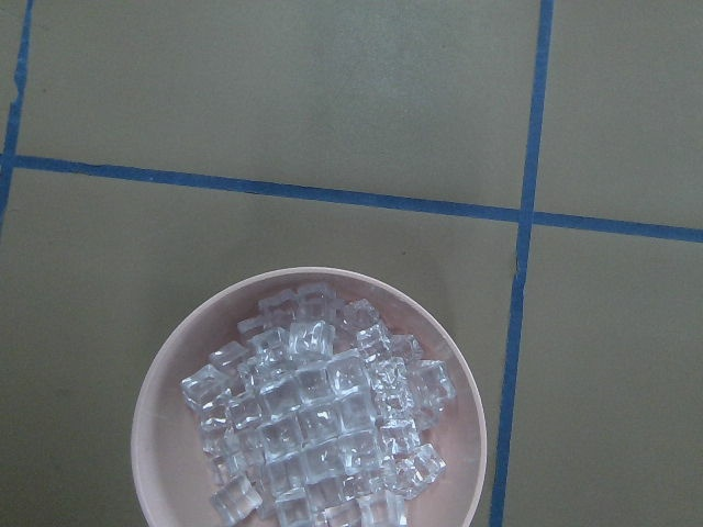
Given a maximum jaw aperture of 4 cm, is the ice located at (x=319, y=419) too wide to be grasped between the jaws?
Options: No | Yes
No
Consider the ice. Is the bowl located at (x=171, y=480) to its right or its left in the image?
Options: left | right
left
